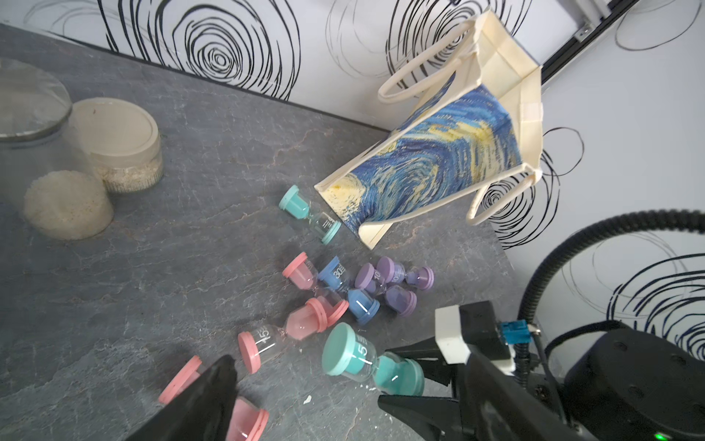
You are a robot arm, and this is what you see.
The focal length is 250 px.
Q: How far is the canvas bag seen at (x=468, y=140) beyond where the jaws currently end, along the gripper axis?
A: Estimated 278 millimeters.
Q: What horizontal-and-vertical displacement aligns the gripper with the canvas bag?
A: Adjust 159 millimeters to the right and 32 millimeters up.
